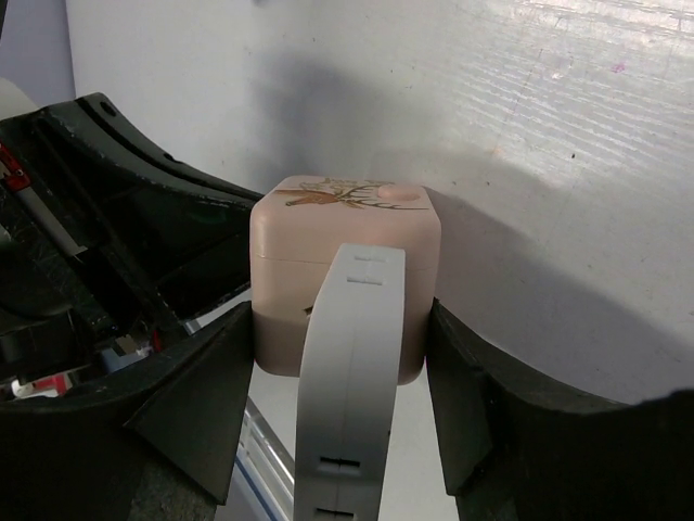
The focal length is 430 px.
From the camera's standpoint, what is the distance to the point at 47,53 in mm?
531

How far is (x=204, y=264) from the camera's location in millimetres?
197

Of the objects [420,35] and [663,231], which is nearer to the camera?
[663,231]

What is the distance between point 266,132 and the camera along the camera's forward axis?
0.793 ft

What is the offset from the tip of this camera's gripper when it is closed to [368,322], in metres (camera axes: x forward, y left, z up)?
(-0.055, -0.008, 0.004)

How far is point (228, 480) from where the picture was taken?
116mm

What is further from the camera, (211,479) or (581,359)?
(581,359)

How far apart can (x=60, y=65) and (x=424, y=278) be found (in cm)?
63.4

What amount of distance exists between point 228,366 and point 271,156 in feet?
0.509

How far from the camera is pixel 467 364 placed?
0.300 ft

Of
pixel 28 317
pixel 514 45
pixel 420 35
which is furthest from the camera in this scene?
pixel 28 317

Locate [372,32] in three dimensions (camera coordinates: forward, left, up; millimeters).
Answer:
(170, -7, 91)

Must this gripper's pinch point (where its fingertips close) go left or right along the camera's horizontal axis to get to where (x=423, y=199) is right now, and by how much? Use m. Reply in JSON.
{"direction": "right", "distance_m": 0.028}

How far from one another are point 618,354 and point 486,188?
6.6 centimetres

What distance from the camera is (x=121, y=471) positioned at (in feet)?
0.214

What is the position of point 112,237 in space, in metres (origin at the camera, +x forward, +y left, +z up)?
(0.172, 0.099, 0.009)

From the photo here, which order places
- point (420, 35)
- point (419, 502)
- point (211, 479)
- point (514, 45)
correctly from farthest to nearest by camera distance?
point (419, 502) > point (420, 35) > point (514, 45) > point (211, 479)

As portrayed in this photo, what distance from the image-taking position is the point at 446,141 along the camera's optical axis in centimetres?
15.5

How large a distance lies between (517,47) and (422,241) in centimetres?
6.7

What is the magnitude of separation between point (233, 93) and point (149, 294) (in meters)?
0.140

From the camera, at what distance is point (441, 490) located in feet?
0.634

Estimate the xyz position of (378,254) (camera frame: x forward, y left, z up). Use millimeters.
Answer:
(115, -6, 1)

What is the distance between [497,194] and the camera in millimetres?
144

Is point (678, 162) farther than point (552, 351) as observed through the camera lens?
No

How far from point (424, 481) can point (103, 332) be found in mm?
158

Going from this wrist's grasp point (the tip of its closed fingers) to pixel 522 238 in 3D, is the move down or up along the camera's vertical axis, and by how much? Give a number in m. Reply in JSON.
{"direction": "up", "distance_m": 0.025}

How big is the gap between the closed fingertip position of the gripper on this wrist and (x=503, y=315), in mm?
58
